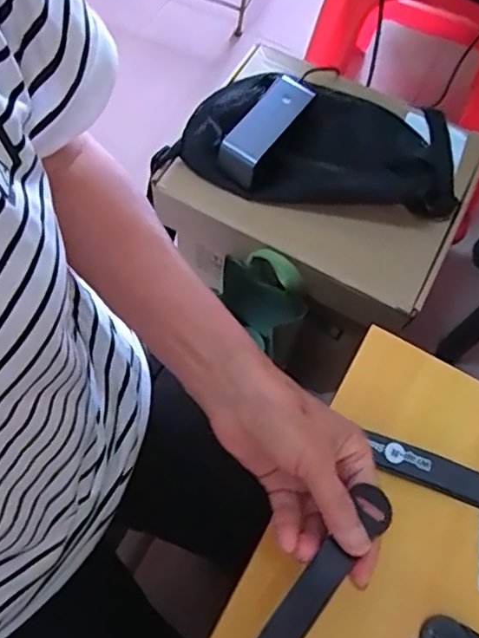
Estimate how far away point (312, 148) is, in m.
0.617
